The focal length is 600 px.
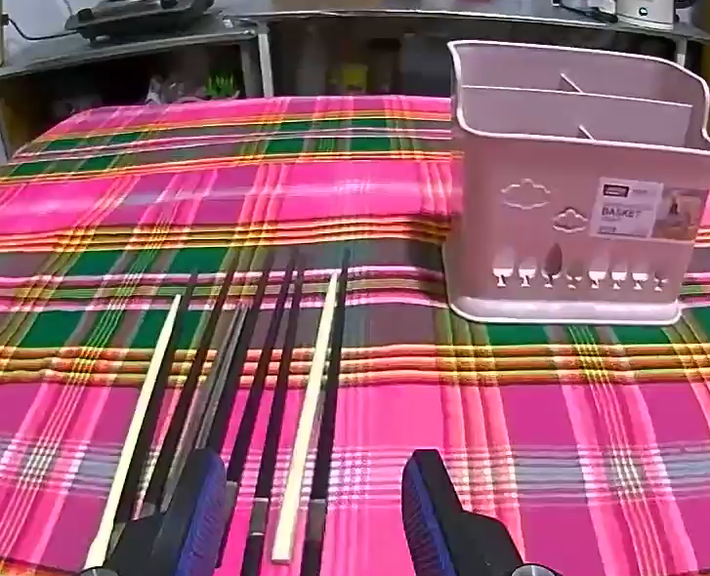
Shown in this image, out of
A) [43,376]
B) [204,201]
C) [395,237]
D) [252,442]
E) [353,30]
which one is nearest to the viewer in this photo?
[252,442]

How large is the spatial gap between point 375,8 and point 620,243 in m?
1.148

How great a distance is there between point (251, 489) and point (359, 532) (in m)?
0.052

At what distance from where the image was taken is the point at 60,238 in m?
0.437

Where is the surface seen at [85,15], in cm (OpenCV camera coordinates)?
(-64.3, -67.9, 125.8)

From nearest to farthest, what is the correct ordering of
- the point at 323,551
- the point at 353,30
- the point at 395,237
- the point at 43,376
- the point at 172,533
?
1. the point at 172,533
2. the point at 323,551
3. the point at 43,376
4. the point at 395,237
5. the point at 353,30

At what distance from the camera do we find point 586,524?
226 mm

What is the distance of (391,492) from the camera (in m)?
0.244

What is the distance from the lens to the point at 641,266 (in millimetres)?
319

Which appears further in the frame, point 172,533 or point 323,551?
point 323,551

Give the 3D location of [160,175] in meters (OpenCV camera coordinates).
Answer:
(-0.178, -0.106, 0.531)

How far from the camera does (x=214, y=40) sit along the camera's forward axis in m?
1.253

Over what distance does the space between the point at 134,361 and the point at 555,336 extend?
237mm

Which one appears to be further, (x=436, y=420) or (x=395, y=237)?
(x=395, y=237)

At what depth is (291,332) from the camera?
1.098 ft

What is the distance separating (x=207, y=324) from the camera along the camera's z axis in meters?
0.342

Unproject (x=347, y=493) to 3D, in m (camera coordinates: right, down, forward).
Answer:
(-0.003, 0.087, 0.244)

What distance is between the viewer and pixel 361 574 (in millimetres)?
211

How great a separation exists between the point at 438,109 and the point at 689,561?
0.569 metres

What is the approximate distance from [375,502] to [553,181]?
18.0 cm

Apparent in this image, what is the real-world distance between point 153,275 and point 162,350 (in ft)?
0.276

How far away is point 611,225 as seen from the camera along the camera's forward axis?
1.000 feet

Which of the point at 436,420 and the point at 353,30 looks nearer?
the point at 436,420
